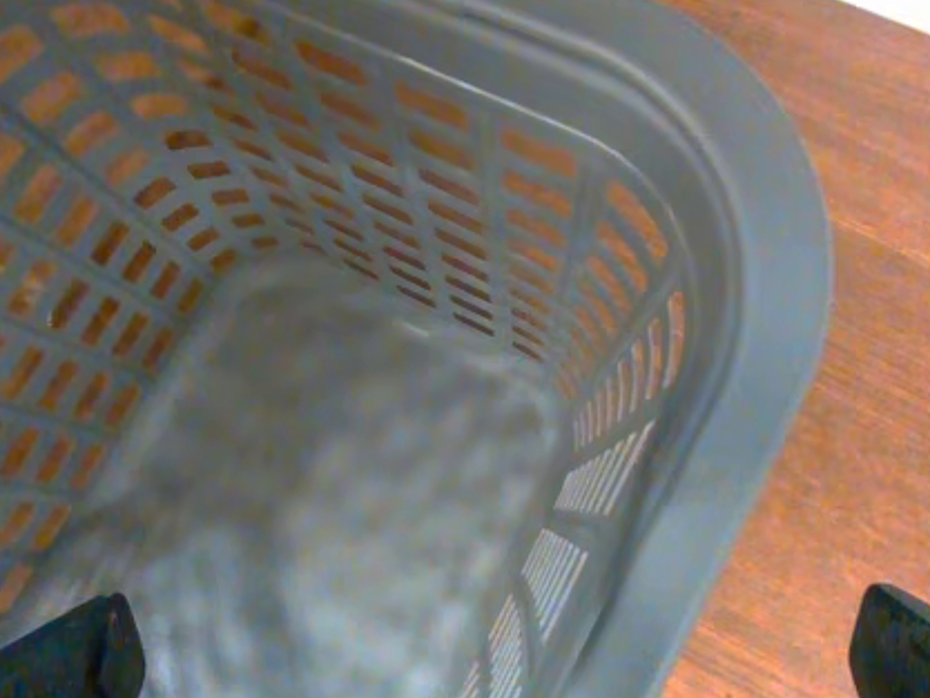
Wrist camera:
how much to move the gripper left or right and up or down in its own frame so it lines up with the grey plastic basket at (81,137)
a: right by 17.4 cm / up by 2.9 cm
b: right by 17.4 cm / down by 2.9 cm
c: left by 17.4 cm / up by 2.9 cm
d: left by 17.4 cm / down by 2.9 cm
c
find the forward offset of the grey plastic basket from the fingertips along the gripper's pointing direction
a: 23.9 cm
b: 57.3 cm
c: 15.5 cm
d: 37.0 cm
a
